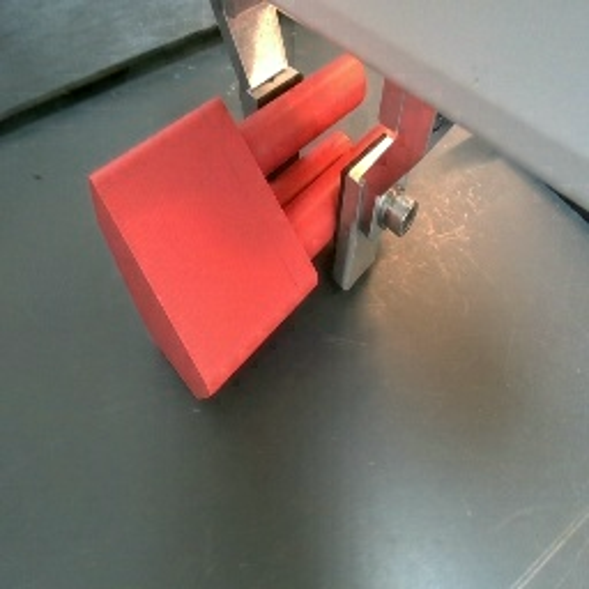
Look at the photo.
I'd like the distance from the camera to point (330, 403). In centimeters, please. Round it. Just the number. 12
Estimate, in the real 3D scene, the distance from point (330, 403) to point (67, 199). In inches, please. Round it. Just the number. 6
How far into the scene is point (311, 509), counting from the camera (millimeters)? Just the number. 110
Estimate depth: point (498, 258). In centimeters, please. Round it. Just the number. 15
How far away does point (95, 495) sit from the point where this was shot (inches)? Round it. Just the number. 4
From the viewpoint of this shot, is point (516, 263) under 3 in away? nope
